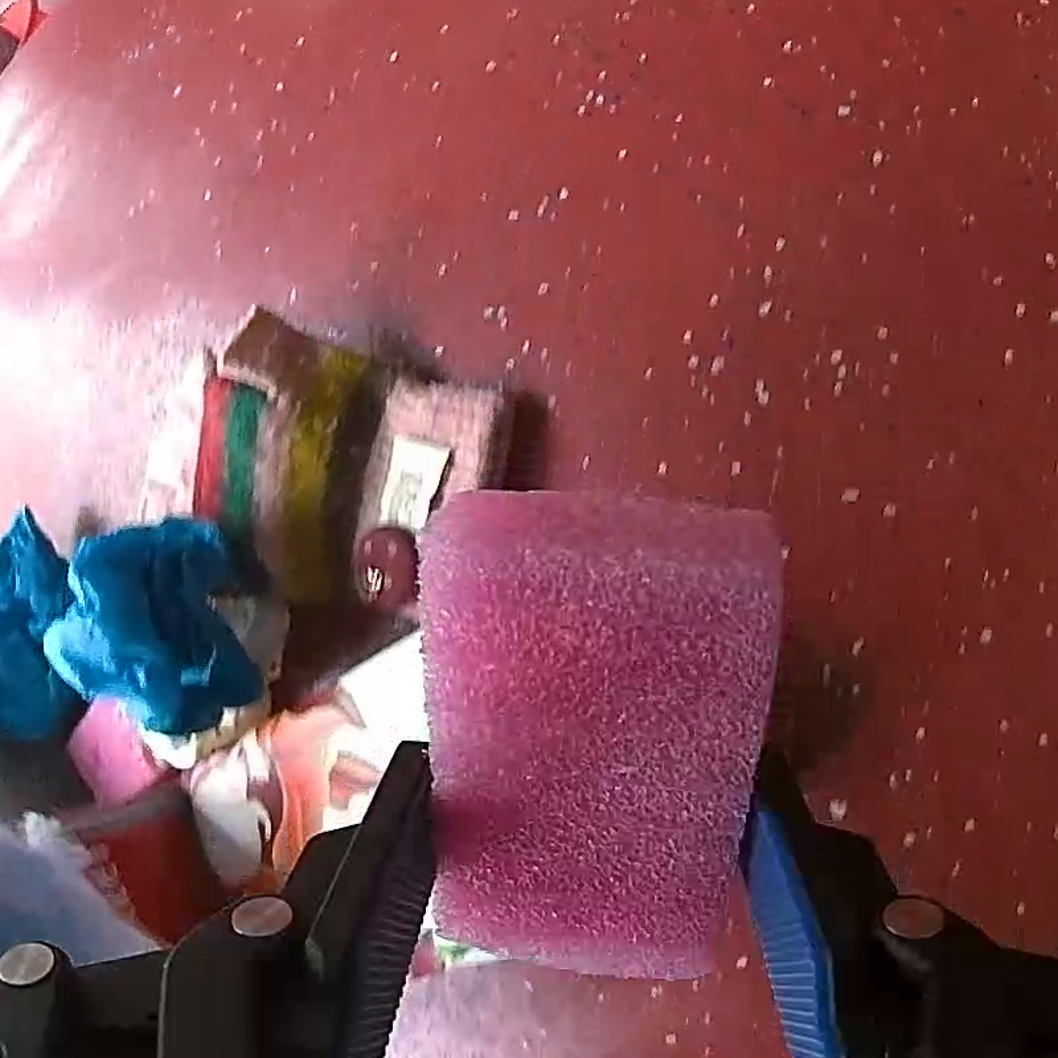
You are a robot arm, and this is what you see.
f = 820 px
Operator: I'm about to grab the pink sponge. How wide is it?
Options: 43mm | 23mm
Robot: 43mm
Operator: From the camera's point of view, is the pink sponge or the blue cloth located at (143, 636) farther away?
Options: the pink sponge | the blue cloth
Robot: the blue cloth
